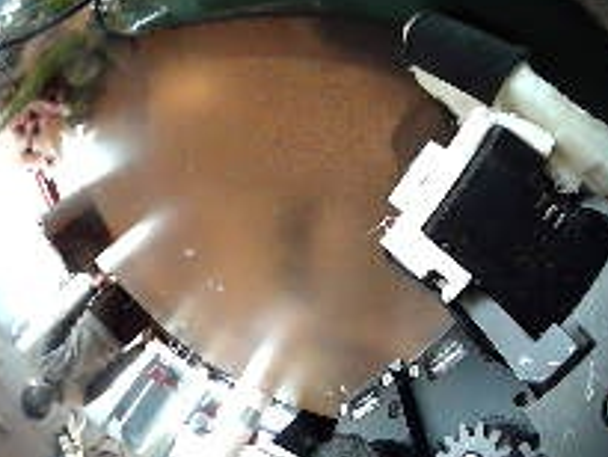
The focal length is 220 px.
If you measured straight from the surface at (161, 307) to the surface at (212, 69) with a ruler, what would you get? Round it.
~0.43 m

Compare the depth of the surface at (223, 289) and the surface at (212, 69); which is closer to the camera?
the surface at (212, 69)

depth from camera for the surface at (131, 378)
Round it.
~3.69 m

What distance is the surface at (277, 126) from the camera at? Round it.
~0.09 m

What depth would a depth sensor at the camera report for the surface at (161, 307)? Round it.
~0.38 m

